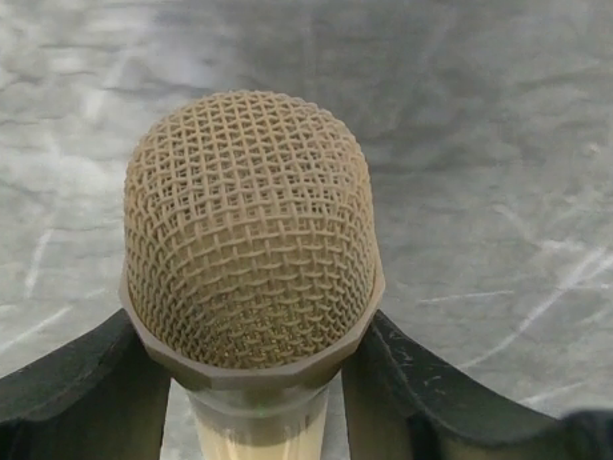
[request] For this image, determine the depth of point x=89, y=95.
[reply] It's about 0.162 m away.
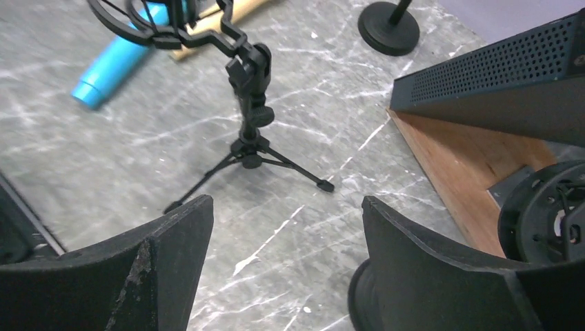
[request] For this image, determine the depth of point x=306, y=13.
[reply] It's about 0.496 m away.
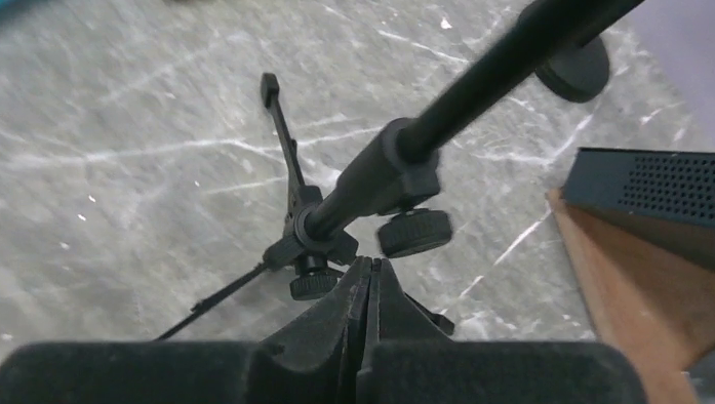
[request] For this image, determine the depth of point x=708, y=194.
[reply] It's about 0.229 m away.
